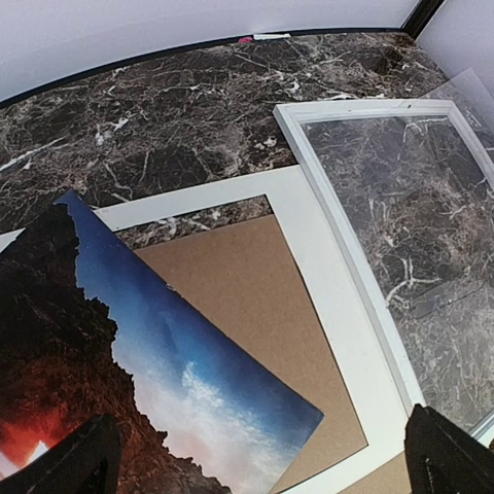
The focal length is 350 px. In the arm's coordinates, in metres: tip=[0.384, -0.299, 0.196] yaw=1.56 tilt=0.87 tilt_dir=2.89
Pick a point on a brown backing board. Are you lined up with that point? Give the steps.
Brown backing board: pixel (236, 272)
Spot straight below the gripper: (199, 410)
Error right in the image ~ 0.028 m
Error up in the image ~ 0.115 m
Image right, in the arm's axes = (cos(yaw), sin(yaw)) = (cos(1.56), sin(1.56)) = (0.011, 1.000)
Image up, in the arm's axes = (-sin(yaw), cos(yaw)) = (-1.000, 0.011)
Move = error right * image right + error up * image up = 0.028 * (0.011, 1.000) + 0.115 * (-1.000, 0.011) = (-0.115, 0.029) m
New position = tip + move = (0.384, -0.299) + (-0.115, 0.029) = (0.269, -0.270) m
Length of the move = sqrt((-0.115)**2 + 0.029**2) = 0.119 m
Lined up (within 0.02 m)? 0.119 >= 0.02, so no
